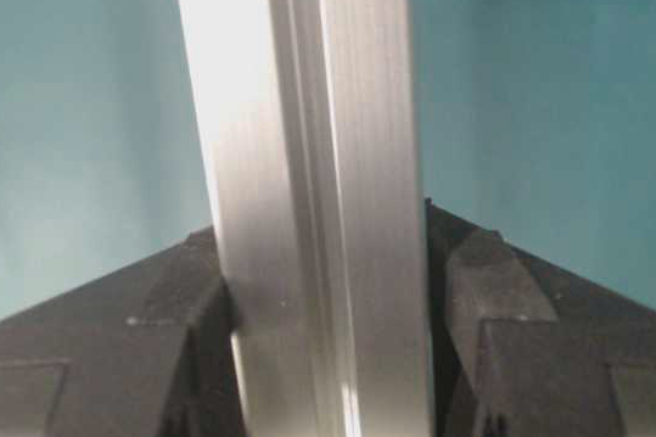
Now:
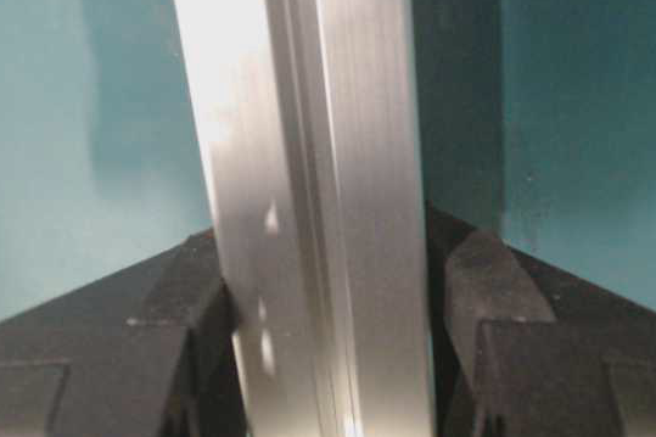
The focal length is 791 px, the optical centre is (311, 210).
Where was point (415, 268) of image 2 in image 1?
moved
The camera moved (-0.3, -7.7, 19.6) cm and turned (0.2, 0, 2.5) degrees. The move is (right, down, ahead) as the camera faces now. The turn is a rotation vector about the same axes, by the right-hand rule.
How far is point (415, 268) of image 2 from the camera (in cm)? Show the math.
Same point in image 1: it moved, so can't triangulate
Depth by eye: about 11.3 cm
